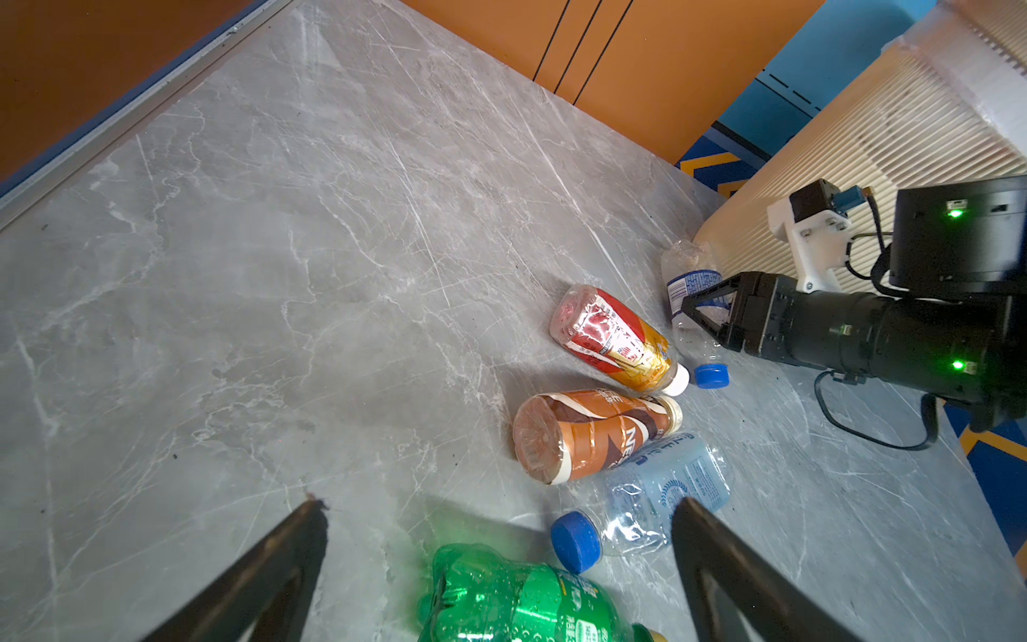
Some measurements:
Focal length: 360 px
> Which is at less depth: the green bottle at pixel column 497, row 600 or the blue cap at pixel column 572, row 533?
the green bottle
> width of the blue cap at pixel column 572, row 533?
32 millimeters
